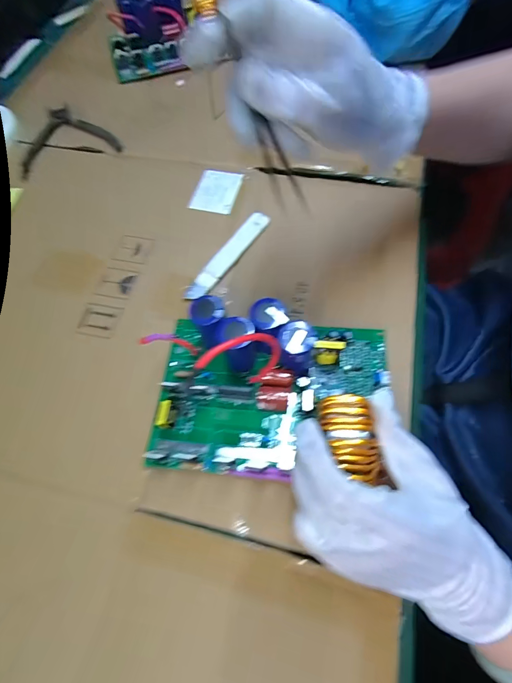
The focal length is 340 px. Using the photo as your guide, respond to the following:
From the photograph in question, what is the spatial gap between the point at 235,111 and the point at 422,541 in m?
0.27

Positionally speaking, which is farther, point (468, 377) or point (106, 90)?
point (106, 90)

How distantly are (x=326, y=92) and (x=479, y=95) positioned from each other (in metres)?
0.16

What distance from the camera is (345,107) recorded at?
20.2 centimetres

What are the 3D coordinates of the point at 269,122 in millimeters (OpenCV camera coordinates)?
(8, -135, 210)

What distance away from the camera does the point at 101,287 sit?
35.9cm

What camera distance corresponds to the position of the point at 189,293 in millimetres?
346

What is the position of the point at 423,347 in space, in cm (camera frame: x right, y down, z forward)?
(19.9, 0.8, 40.5)

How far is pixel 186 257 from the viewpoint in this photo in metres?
0.38

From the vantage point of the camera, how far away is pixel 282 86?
0.20 meters

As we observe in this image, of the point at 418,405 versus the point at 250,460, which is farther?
the point at 418,405

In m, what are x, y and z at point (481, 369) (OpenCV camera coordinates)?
(0.247, 0.031, 0.373)

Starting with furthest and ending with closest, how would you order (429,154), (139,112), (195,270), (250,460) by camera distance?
(139,112)
(195,270)
(429,154)
(250,460)

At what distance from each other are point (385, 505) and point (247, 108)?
244 millimetres

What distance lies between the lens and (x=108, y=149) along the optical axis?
0.45m

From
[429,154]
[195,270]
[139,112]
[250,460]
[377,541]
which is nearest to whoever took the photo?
[377,541]

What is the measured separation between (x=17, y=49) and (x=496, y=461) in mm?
917

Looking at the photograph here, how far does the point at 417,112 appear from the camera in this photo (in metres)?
0.23

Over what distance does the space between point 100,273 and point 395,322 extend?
1.046 feet

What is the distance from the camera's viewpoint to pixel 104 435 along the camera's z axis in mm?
372

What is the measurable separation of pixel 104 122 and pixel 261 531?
0.54 metres

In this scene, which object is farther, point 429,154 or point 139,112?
point 139,112

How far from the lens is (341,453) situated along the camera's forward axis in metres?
0.21
